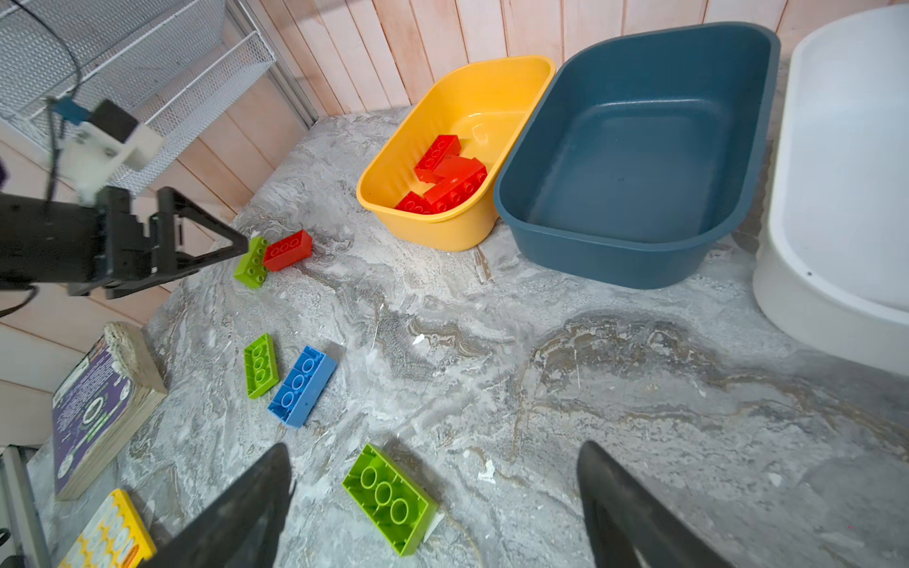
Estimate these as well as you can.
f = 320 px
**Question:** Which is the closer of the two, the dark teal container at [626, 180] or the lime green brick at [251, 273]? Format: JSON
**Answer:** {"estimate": "dark teal container"}

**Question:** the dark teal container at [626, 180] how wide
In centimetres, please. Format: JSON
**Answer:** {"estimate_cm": 17.4}

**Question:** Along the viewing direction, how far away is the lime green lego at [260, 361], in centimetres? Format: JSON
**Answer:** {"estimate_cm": 35.9}

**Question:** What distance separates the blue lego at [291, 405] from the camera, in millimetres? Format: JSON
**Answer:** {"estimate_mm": 296}

